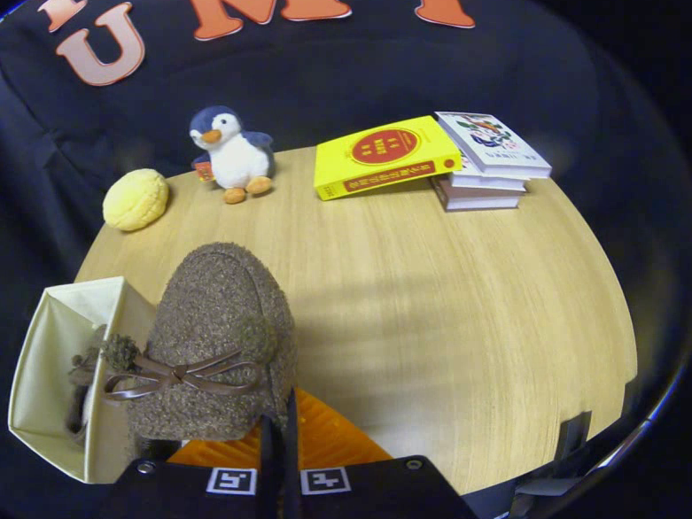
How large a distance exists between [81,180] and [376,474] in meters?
1.191

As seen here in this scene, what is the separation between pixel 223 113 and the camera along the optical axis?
0.444 m

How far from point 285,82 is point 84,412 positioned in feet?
2.718

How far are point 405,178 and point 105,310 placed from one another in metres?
0.514

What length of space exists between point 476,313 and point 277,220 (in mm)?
365

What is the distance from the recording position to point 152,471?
0.048 metres

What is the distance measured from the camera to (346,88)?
57.6 cm

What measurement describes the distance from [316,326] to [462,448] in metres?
0.268

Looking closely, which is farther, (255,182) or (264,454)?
(255,182)

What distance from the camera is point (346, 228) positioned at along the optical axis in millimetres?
474

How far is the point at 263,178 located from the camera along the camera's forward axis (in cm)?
52.8

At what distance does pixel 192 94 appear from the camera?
55.4cm

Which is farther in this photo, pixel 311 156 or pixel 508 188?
pixel 311 156

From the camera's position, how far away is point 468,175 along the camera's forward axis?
445mm

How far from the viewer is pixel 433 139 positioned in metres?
0.472

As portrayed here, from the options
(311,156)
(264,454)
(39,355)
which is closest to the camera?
(264,454)

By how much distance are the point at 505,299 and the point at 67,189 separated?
1.269 m

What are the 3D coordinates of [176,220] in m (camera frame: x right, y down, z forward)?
(-0.350, -0.102, 0.533)

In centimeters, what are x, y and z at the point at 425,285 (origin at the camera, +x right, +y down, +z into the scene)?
(11.3, 4.0, 39.7)

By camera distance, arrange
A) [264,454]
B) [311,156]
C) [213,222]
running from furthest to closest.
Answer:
1. [311,156]
2. [213,222]
3. [264,454]

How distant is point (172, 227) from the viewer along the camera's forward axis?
1.709 ft

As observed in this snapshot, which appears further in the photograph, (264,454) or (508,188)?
(508,188)

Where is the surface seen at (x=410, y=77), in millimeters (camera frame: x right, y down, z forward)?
(184, -485, 545)
